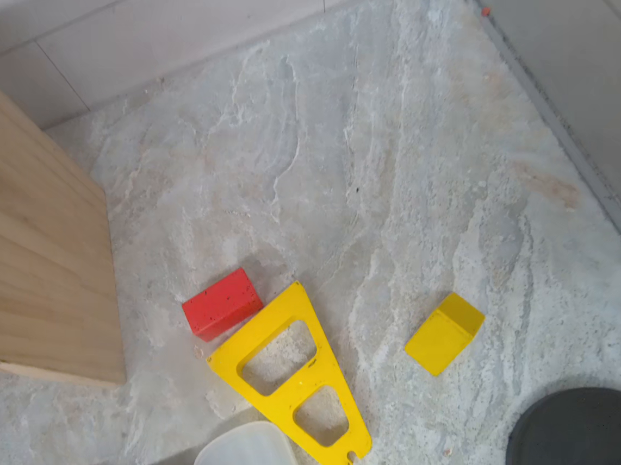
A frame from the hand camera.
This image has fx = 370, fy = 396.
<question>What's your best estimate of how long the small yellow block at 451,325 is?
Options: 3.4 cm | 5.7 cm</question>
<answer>5.7 cm</answer>
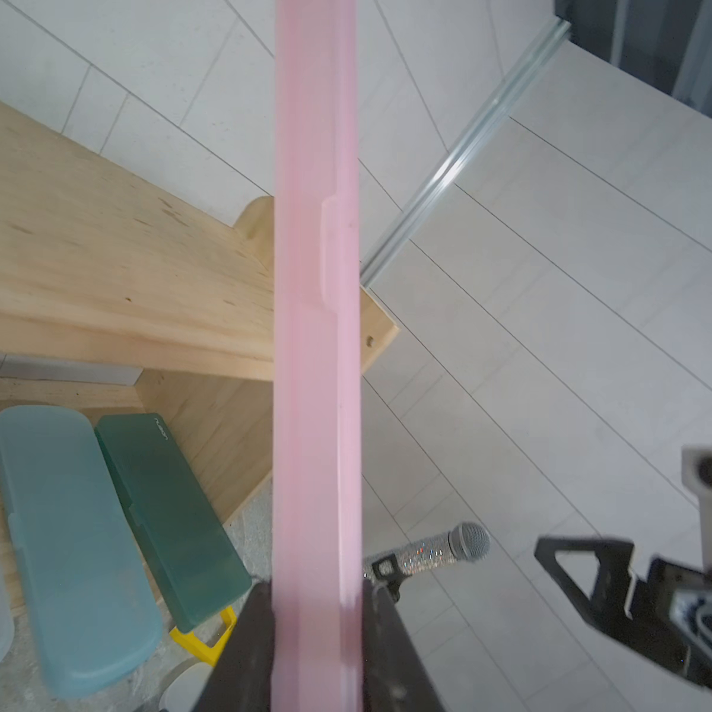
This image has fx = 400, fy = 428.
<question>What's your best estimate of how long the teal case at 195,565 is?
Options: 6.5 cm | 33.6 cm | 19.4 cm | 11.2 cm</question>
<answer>19.4 cm</answer>
